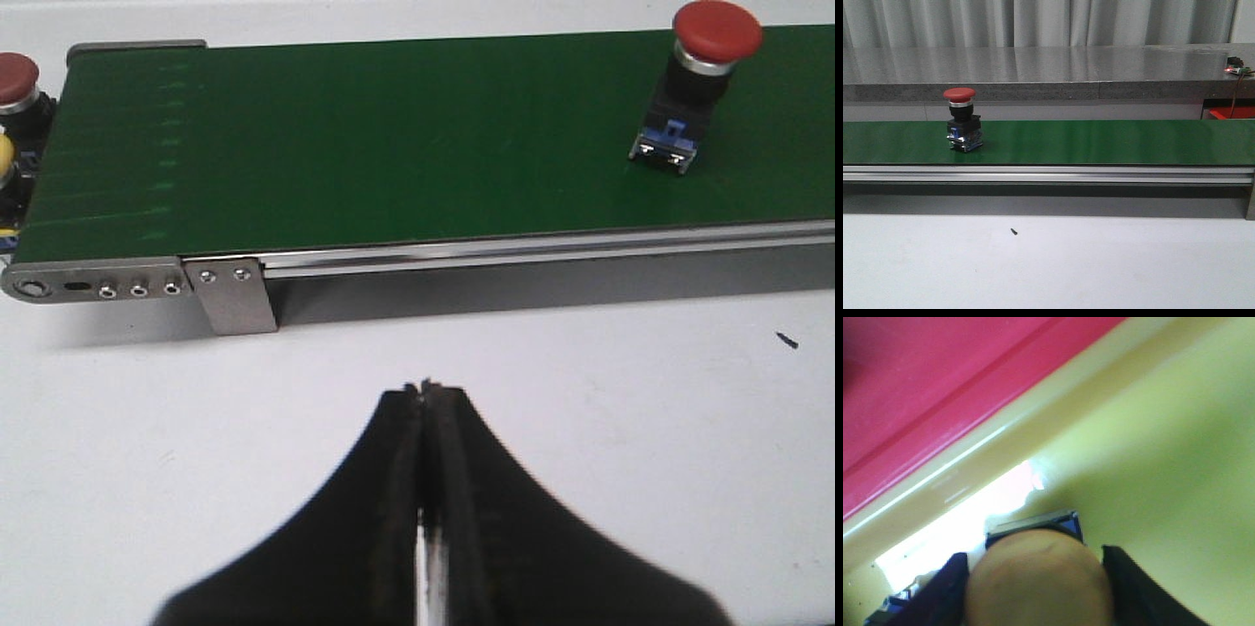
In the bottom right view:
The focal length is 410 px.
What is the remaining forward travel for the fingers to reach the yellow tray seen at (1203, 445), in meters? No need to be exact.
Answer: 0.07
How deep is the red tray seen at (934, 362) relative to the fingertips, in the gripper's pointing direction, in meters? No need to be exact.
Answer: 0.10
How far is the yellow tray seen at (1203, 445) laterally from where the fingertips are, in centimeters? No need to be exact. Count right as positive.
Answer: 7
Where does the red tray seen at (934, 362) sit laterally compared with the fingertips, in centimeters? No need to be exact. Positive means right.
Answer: -5
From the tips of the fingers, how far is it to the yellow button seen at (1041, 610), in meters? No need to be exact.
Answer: 0.02
